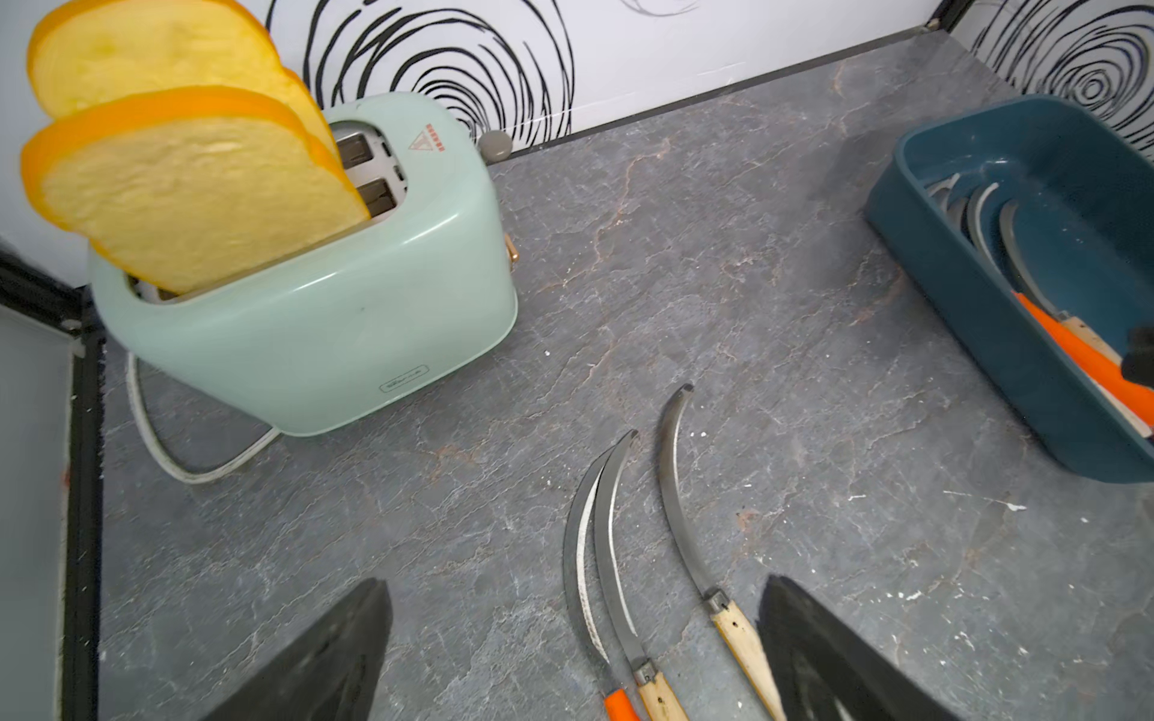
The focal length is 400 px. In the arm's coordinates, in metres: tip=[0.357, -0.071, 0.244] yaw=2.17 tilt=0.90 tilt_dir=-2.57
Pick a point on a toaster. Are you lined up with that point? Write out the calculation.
Toaster: pixel (314, 339)
Spot straight below the gripper: (561, 572)
Offset right in the picture ≈ -0.152 m
Offset up in the picture ≈ 0.121 m
Picture right, in the arm's axes = (cos(yaw), sin(yaw)) = (cos(2.17), sin(2.17)) = (-0.564, 0.826)
Picture up, in the arm's axes = (-sin(yaw), cos(yaw)) = (-0.826, -0.564)
Move = offset right × picture right + offset up × picture up = -0.152 × (-0.564, 0.826) + 0.121 × (-0.826, -0.564) = (-0.014, -0.194) m
New position = tip + move = (0.357, -0.071) + (-0.014, -0.194) = (0.343, -0.265) m
Length of the move = √((-0.014)² + (-0.194)²) = 0.195 m
Lined up (within 0.02 m)? 0.195 ≥ 0.02, so no
